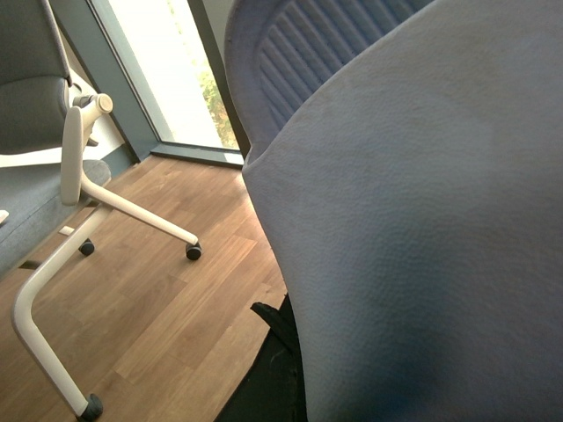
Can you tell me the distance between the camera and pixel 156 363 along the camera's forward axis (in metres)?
0.80

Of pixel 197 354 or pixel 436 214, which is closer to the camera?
pixel 436 214

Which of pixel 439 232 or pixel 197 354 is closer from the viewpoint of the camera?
pixel 439 232

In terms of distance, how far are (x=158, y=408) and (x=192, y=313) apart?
0.23 m

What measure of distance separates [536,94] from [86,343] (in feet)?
3.49

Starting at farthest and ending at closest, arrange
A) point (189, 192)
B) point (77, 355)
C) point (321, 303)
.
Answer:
point (189, 192)
point (77, 355)
point (321, 303)

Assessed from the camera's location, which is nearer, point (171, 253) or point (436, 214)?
point (436, 214)

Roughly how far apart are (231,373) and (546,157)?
2.520ft

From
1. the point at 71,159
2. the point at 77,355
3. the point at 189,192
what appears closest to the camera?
the point at 71,159

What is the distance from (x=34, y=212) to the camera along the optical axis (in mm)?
722

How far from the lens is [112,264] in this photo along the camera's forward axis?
3.766ft

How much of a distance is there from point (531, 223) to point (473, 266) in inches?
0.54

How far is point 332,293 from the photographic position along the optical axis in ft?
0.23

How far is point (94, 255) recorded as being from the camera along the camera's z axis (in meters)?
1.21

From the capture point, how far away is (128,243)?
122.2 centimetres

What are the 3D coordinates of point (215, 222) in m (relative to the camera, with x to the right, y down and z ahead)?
(-0.222, 0.023, 1.198)

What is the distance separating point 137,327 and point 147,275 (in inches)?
7.61

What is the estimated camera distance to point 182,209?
1321mm

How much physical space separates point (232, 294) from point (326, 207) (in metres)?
0.87

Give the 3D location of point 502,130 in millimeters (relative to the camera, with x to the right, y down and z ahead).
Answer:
(48, -18, 75)

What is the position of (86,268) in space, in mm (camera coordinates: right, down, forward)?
(-645, 175, 1158)

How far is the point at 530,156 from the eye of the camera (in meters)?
0.07

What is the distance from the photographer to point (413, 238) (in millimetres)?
75
